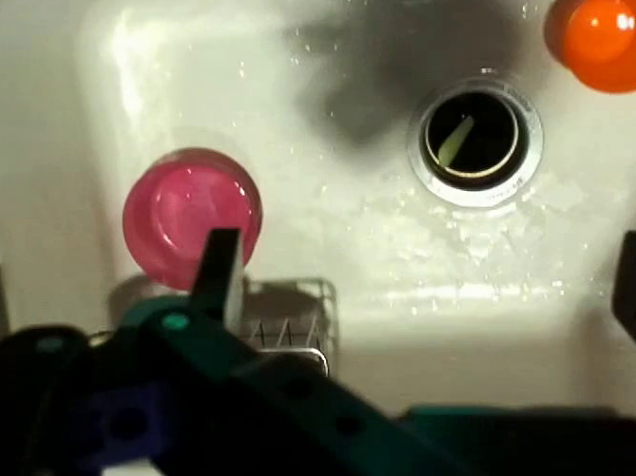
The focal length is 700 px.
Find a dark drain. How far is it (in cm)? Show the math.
Location: (475, 196)
Edges: (451, 202), (504, 88)
Size in the image = √((504 − 451)² + (202 − 88)²) = 126 px
Physical size ≈ 10.8 cm
Distance = focal length × physical size ÷ size in the image = 700 × 10.8 ÷ 126 = 60.0 cm
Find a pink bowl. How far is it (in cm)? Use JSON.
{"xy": [189, 213], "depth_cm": 64.6}
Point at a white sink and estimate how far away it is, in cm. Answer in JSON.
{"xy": [442, 350], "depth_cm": 62.6}
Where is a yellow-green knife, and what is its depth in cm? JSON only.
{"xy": [457, 139], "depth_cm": 60.6}
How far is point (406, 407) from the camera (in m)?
0.600
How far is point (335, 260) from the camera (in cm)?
64.2
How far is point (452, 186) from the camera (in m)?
0.615
